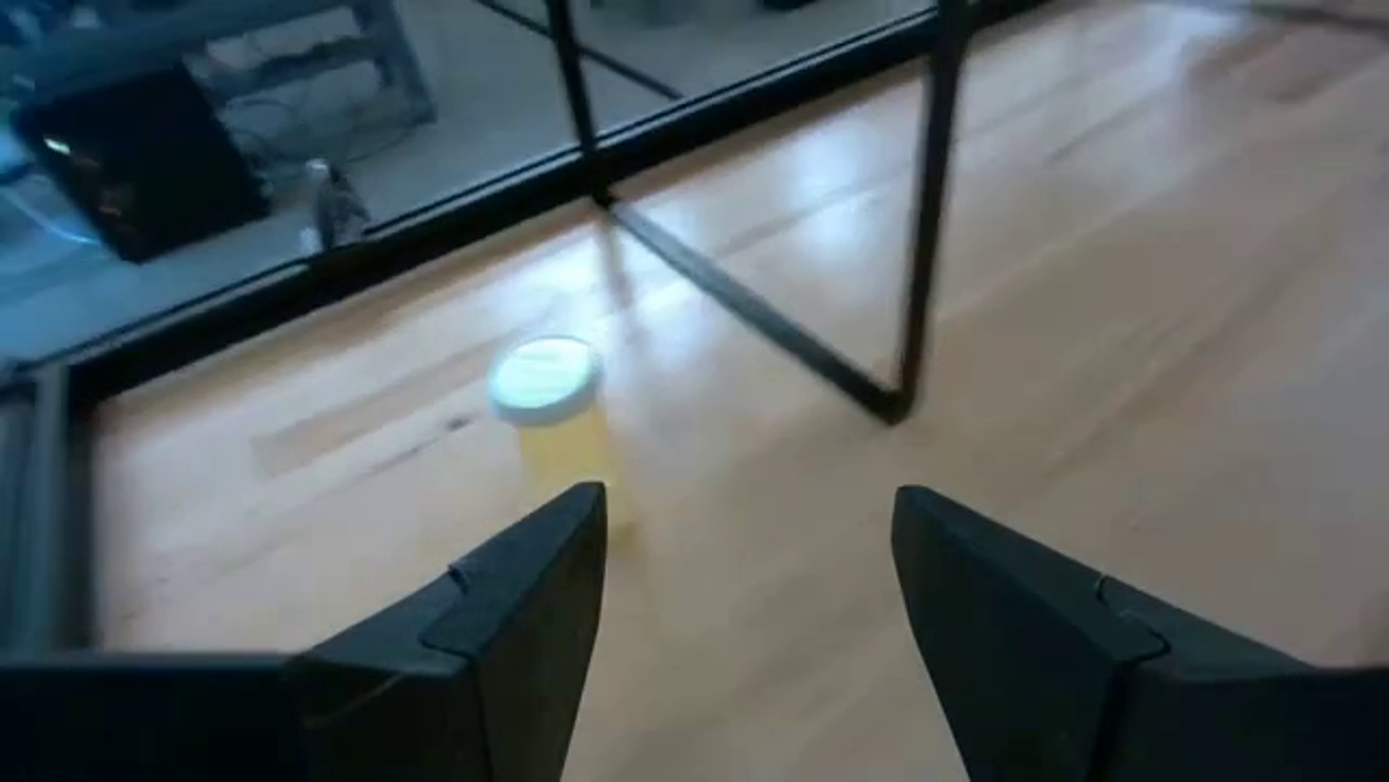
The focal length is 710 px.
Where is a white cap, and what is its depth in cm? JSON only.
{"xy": [543, 381], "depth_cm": 16.7}
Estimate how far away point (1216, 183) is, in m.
0.30
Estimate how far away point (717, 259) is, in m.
0.30
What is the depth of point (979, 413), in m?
0.23
